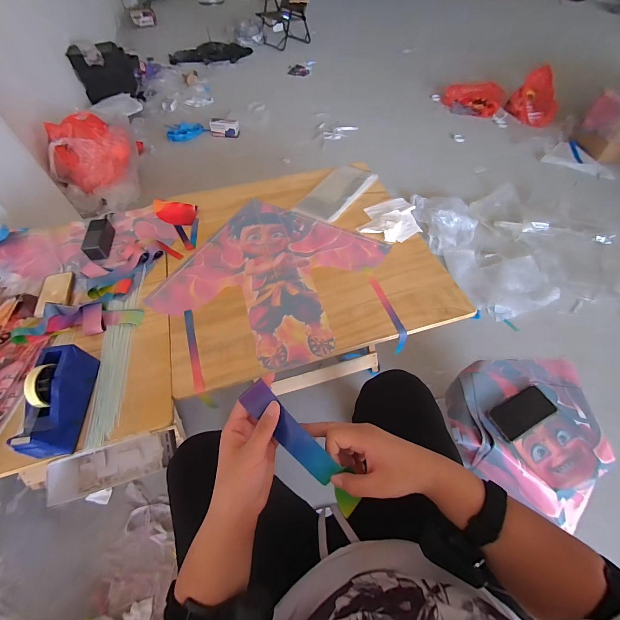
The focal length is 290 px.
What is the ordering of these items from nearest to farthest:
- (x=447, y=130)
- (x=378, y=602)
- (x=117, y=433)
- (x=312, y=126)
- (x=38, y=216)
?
(x=378, y=602)
(x=117, y=433)
(x=38, y=216)
(x=447, y=130)
(x=312, y=126)

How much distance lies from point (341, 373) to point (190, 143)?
2.088m

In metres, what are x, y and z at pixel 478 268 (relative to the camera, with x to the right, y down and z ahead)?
(0.832, -0.206, 1.457)

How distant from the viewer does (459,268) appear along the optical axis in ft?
4.803

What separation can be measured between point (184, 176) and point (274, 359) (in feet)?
6.029

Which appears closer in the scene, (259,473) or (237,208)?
(259,473)

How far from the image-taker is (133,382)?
670 mm

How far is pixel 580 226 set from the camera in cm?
150.3

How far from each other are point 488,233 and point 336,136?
4.258ft

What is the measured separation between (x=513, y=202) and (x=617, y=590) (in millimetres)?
1811

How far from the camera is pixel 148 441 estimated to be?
2.286 feet

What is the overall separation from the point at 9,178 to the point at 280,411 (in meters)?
1.653

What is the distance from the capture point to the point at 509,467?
0.636 metres

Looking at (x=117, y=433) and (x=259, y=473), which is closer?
(x=259, y=473)

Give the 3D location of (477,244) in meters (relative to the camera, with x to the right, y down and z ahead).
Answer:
(0.872, -0.343, 1.532)

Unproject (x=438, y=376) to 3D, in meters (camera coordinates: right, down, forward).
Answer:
(0.545, 0.283, 1.249)

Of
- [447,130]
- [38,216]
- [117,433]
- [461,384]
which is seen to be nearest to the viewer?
[117,433]

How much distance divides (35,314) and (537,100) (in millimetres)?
2934

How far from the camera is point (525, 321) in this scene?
1.323 meters

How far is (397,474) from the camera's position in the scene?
33.8cm

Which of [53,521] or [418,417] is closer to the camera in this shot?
[418,417]

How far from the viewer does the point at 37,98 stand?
1653mm

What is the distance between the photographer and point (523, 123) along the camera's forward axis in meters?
2.086
